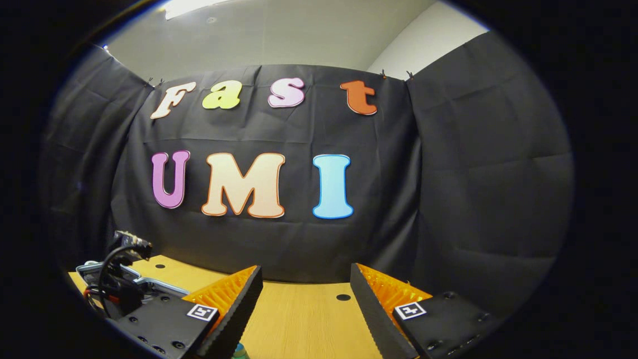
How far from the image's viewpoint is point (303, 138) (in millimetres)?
829

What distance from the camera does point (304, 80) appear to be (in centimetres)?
89.9

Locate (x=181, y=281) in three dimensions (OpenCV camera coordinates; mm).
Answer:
(-568, 478, 458)

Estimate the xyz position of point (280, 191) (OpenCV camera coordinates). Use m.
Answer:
(-0.168, 0.057, 0.762)

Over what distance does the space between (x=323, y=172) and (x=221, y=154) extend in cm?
48.3

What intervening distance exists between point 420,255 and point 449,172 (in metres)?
0.50

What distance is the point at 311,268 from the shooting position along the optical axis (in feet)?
2.32

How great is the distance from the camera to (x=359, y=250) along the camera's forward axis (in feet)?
2.49

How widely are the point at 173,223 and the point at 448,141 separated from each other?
1428 mm

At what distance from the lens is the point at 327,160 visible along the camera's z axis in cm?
81.5

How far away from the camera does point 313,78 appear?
911mm

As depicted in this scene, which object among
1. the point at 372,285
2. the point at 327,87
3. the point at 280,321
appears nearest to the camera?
the point at 372,285

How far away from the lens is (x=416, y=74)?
89.6 cm

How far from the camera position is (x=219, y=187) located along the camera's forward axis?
704mm

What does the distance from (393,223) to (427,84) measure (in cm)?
96.6

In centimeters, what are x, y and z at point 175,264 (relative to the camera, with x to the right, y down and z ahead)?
(-71.4, 47.6, 57.7)

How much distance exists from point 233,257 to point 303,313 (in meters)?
0.42

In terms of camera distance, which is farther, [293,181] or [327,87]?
[327,87]

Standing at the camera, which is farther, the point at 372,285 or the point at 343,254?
the point at 343,254

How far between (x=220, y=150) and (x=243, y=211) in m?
0.35

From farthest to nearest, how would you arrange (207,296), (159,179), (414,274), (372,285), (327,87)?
1. (327,87)
2. (414,274)
3. (159,179)
4. (372,285)
5. (207,296)

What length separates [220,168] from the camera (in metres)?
0.72

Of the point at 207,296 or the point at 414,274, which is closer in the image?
the point at 207,296
